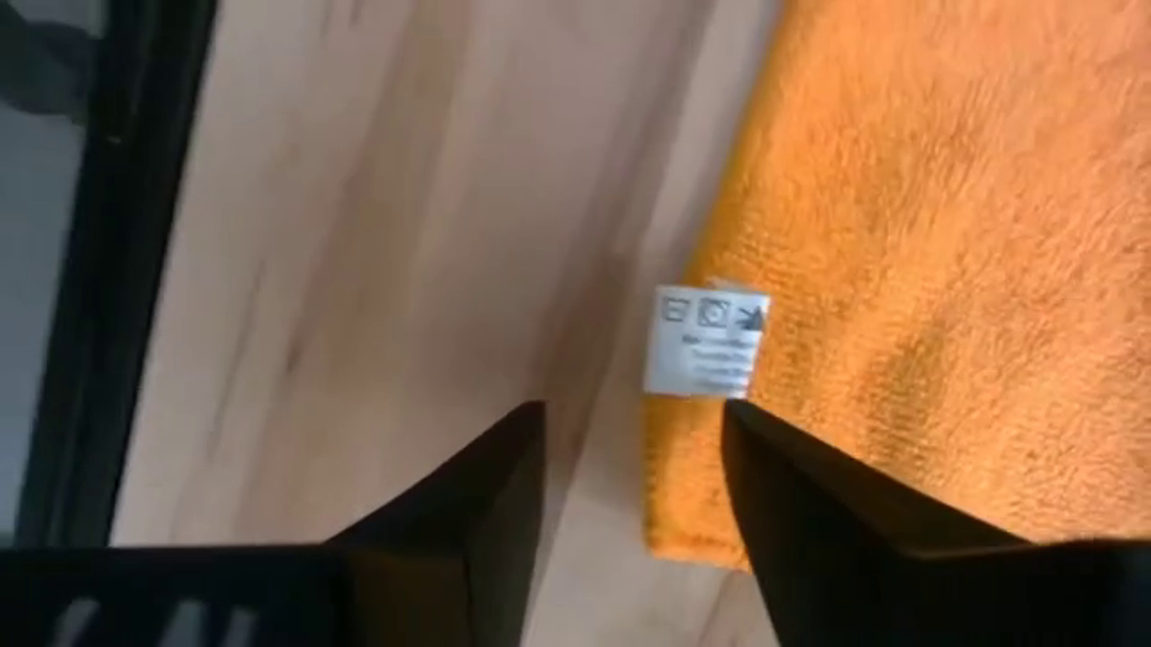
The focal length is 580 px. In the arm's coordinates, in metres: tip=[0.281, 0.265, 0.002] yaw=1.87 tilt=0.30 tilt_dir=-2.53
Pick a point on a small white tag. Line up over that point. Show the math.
Small white tag: at (709, 322)
Going straight down, the gripper lands at: (641, 415)
Offset right in the picture ≈ 0.012 m
Offset up in the picture ≈ 0.019 m
Picture right, in the arm's axes = (cos(yaw), sin(yaw)) = (cos(1.87), sin(1.87)) = (-0.295, 0.956)
Picture up, in the arm's axes = (-sin(yaw), cos(yaw)) = (-0.956, -0.295)
Move = offset right × picture right + offset up × picture up = 0.012 × (-0.295, 0.956) + 0.019 × (-0.956, -0.295) = (-0.022, 0.006) m
Goal = tip + move = (0.281, 0.265) + (-0.022, 0.006) = (0.259, 0.271) m
Distance to move = √((-0.022)² + 0.006²) = 0.023 m
Lined up to begin with (within 0.02 m)? 0.023 ≥ 0.02, so no
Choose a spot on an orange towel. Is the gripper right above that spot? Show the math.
Orange towel: at (932, 214)
Going straight down, the gripper lands at: (641, 415)
Offset right in the picture ≈ 0.055 m
Offset up in the picture ≈ 0.040 m
Picture right, in the arm's axes = (cos(yaw), sin(yaw)) = (cos(1.87), sin(1.87)) = (-0.295, 0.956)
Picture up, in the arm's axes = (-sin(yaw), cos(yaw)) = (-0.956, -0.295)
Move = offset right × picture right + offset up × picture up = 0.055 × (-0.295, 0.956) + 0.040 × (-0.956, -0.295) = (-0.054, 0.041) m
Goal = tip + move = (0.281, 0.265) + (-0.054, 0.041) = (0.227, 0.306) m
Distance to move = √((-0.054)² + 0.041²) = 0.068 m
Lined up (within 0.02 m)? 0.068 ≥ 0.02, so no
